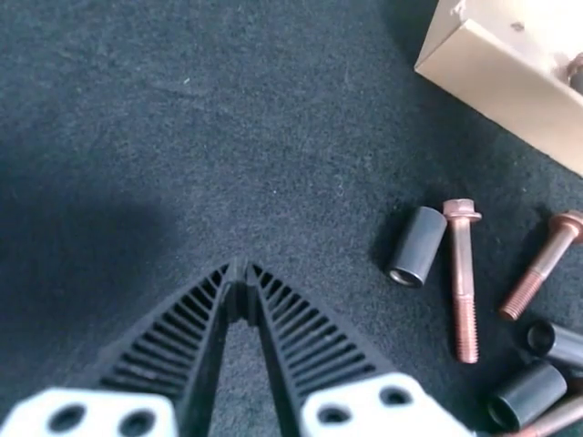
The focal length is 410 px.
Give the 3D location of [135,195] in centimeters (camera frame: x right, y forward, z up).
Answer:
(-5.6, 15.8, 0.6)

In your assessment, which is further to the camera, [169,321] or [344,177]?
[344,177]

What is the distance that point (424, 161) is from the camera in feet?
0.67

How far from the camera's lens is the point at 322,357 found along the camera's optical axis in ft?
0.29

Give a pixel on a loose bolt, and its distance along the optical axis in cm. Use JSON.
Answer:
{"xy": [464, 278], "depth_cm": 18.4}

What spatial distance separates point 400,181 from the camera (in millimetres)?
197

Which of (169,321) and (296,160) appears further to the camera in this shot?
(296,160)

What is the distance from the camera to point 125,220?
6.07 inches

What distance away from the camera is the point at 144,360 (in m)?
0.09

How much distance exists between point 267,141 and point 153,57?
59 mm

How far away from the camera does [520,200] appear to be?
21.6cm

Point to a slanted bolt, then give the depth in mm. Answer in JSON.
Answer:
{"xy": [539, 264], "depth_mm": 198}

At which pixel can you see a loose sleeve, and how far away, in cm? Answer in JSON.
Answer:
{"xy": [418, 247], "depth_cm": 17.8}

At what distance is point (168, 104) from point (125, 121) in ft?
0.06

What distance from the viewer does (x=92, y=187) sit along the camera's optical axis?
0.507ft

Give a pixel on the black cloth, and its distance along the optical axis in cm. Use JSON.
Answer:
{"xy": [138, 109], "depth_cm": 16.8}

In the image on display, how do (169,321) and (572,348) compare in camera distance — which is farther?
(572,348)

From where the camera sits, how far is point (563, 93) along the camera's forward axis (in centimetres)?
19.7

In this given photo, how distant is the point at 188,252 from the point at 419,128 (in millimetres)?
130

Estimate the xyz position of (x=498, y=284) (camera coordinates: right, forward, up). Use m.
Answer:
(0.103, 0.197, -0.034)

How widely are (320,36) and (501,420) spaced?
191mm
